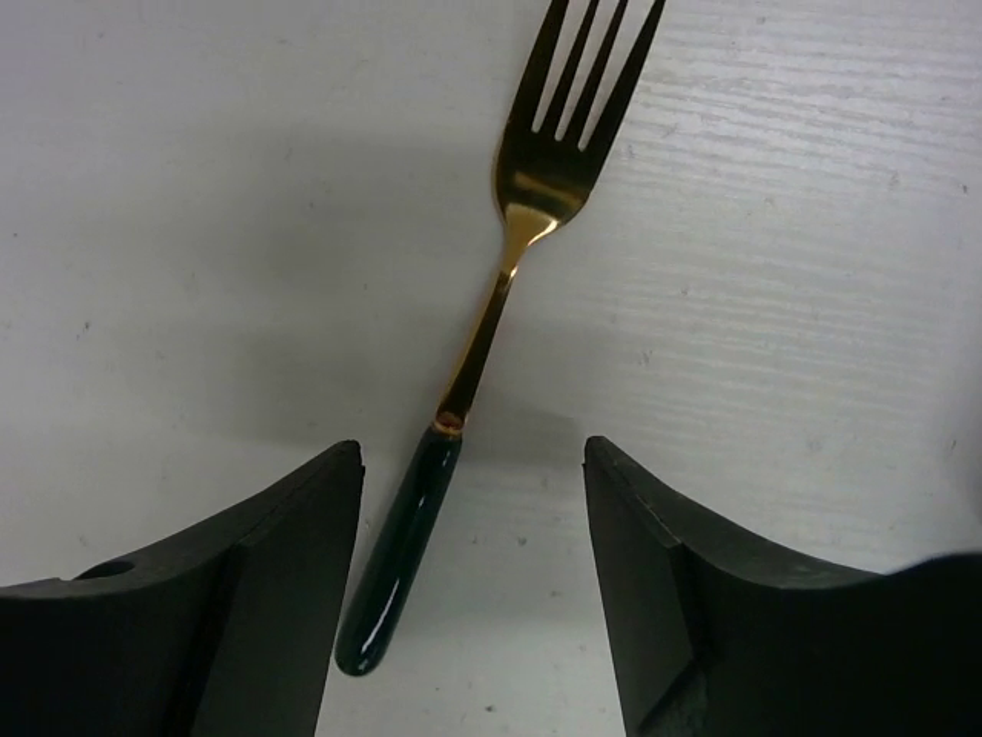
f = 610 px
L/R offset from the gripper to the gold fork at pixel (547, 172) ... Right: 2 cm
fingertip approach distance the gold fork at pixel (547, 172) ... 4 cm
